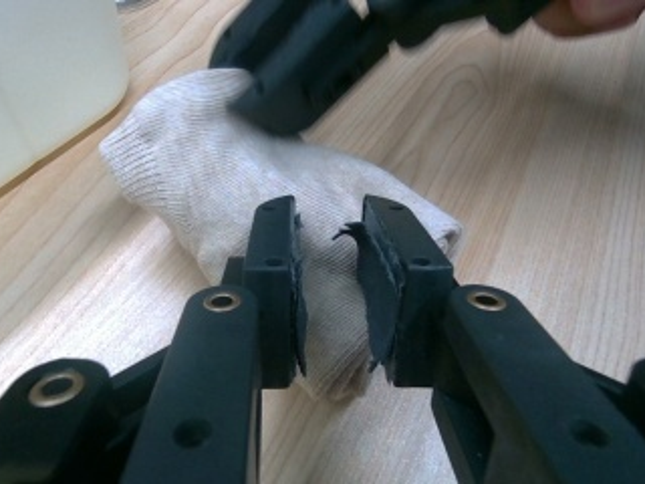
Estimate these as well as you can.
What's the 3D distance point (428, 45) to point (281, 418)? [cm] Just the number.
18.2

For this image, determine the depth of point (281, 418). [cm] Just the number.
10.8

Give me the direct distance from point (605, 206) to point (434, 154). [cm] Just the number.
6.3

Okay, point (434, 154) versus point (428, 45): which one's closer to the camera?
point (434, 154)

Compute the norm of the vector from point (164, 192) to point (293, 390). [cm] Just the number.
5.9

What depth does the camera see point (164, 192) at? [cm] Just the number.
10.1

Can you tell how far point (293, 390) is from the camera? [cm] Just the number.
11.2

